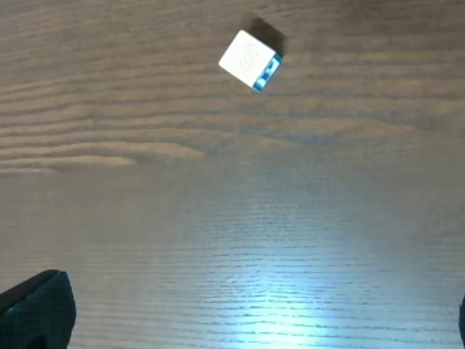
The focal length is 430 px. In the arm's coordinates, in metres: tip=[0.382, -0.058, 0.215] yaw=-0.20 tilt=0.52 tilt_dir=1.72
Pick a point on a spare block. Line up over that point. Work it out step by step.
Spare block: at (250, 58)
Where the gripper would land: (319, 199)
Offset right in the image ~ -0.047 m
Offset up in the image ~ 0.101 m
Image right, in the arm's axes = (cos(yaw), sin(yaw)) = (cos(-0.20), sin(-0.20)) = (0.980, -0.199)
Image up, in the arm's axes = (-sin(yaw), cos(yaw)) = (0.199, 0.980)
Move = offset right * image right + offset up * image up = -0.047 * (0.980, -0.199) + 0.101 * (0.199, 0.980) = (-0.026, 0.108) m
Goal = tip + move = (0.382, -0.058) + (-0.026, 0.108) = (0.356, 0.050) m
Distance to move = sqrt((-0.026)**2 + 0.108**2) = 0.111 m
Already lined up (within 0.02 m)? 0.111 >= 0.02, so no
